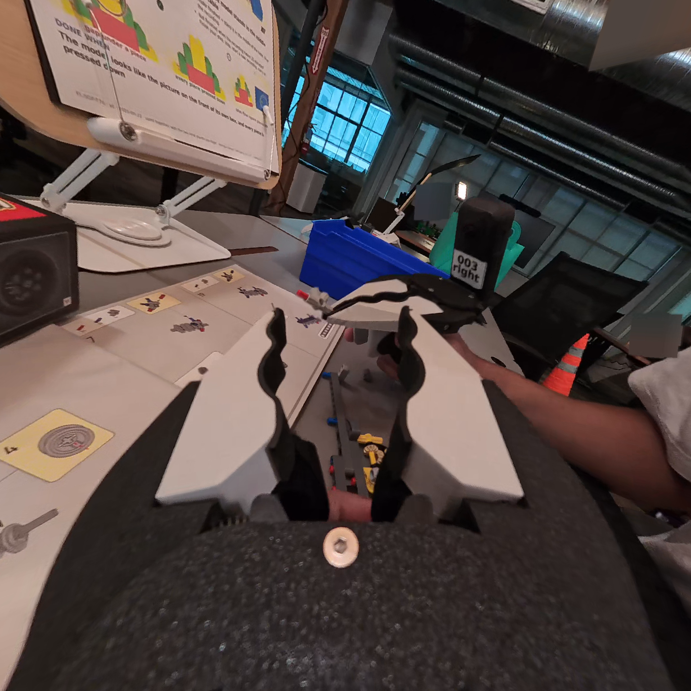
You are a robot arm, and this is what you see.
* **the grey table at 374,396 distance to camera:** 0.322 m.
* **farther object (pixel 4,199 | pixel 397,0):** Pixel 397,0.
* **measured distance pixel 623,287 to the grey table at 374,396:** 1.186 m.
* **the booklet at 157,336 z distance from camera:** 0.247 m.
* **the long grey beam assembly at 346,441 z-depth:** 0.238 m.
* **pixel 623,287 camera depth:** 1.006 m.
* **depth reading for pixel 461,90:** 4.777 m.
